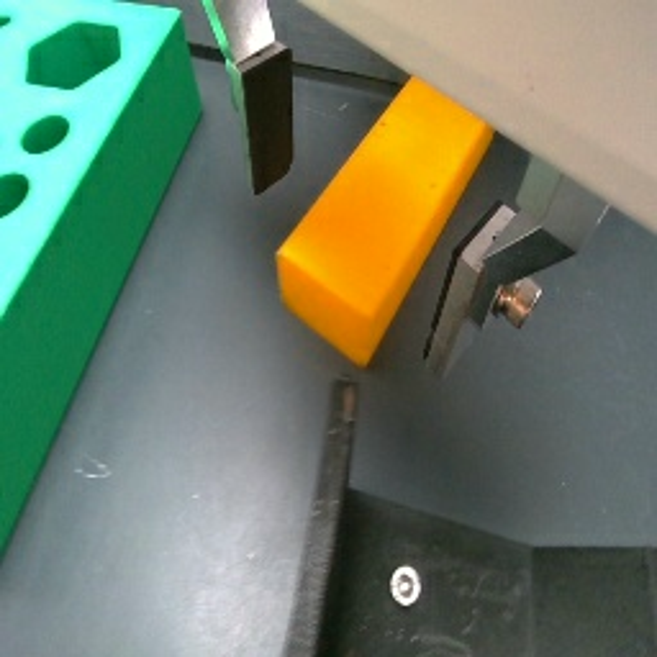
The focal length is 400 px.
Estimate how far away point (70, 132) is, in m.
0.19
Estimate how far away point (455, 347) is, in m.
0.12
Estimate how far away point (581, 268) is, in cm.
21.1
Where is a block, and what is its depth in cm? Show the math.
Location: (350, 263)
Edge pixels: (326, 187), (431, 246)
Span in pixels = sqrt((431 - 326)^2 + (246 - 187)^2) = 120 px
Actual span ≈ 5.5 cm
Depth = focal length * actual span / span in pixels = 400 * 5.5 / 120 = 18.3 cm
